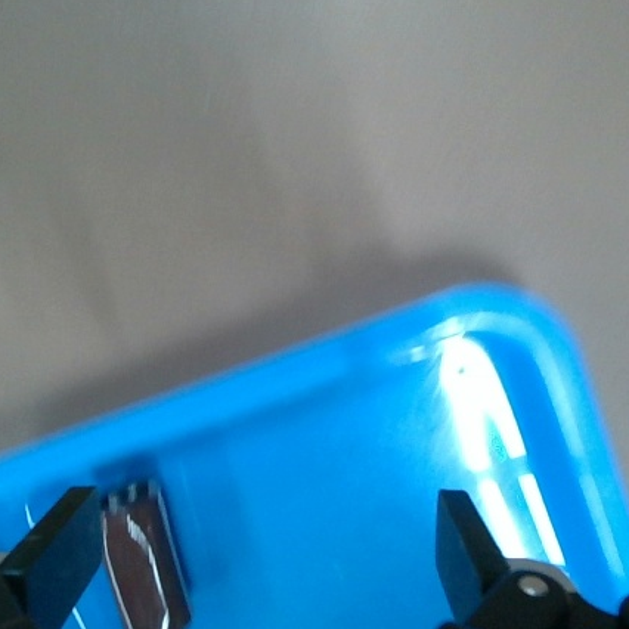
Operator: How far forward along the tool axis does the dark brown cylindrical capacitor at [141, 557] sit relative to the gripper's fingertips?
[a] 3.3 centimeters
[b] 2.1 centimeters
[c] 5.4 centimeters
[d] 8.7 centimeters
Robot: c
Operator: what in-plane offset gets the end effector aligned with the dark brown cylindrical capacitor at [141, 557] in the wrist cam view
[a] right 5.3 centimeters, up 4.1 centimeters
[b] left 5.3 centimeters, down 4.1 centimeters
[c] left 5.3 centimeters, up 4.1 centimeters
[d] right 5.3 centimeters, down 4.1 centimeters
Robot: b
